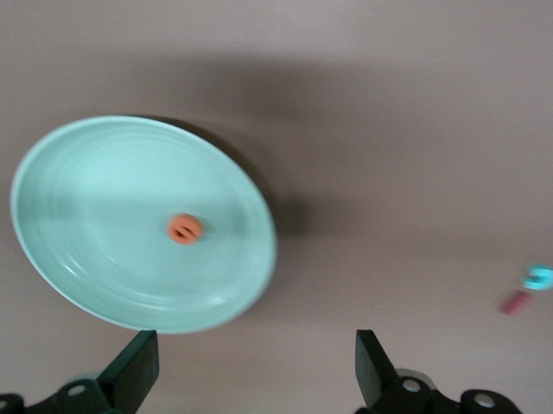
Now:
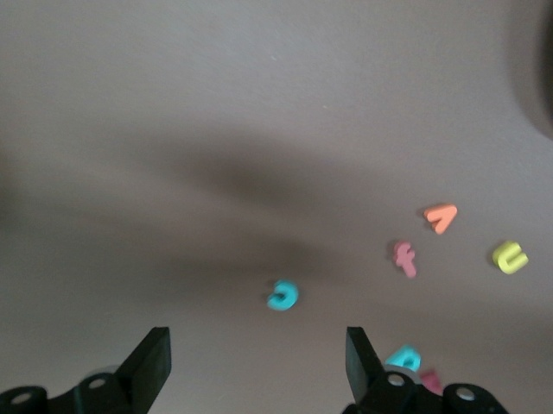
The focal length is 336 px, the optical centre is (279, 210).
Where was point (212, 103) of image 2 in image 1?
[492, 113]
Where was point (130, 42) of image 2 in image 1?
[418, 74]
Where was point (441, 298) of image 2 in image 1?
out of view
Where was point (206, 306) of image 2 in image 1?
[464, 290]
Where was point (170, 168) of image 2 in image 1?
[445, 181]
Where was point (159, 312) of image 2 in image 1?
[422, 301]
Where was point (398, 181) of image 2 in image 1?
out of view
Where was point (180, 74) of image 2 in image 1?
[463, 93]
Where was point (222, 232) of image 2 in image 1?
[488, 227]
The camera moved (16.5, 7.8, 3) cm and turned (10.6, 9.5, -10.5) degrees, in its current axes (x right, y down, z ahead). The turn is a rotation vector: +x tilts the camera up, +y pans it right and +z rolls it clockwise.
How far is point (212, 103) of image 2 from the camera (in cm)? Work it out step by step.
Match in image 1: (492, 113)
Lens distortion: small
Corrected for the turn = (492, 113) rotated by (-10.6, -9.5, 10.5) degrees = (424, 214)
Parallax in x = 424 − 212 = 212 px
Pixels from centre = 424 − 279 = 145 px
Depth = (focal length × move right − pixels from centre × move ahead) ÷ parallax = (336 × 16.5 − 145 × 3) ÷ 212 = (5544 − 435) ÷ 212 = 5109 ÷ 212 = 24.1 cm
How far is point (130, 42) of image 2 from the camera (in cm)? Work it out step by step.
Match in image 1: (418, 74)
Lens distortion: small
Corrected for the turn = (418, 74) rotated by (-10.6, -9.5, 10.5) degrees = (366, 167)
Parallax in x = 366 − 130 = 236 px
Pixels from centre = 366 − 279 = 87 px
Depth = (focal length × move right − pixels from centre × move ahead) ÷ parallax = (336 × 16.5 − 87 × 3) ÷ 236 = (5544 − 261) ÷ 236 = 5283 ÷ 236 = 22.4 cm
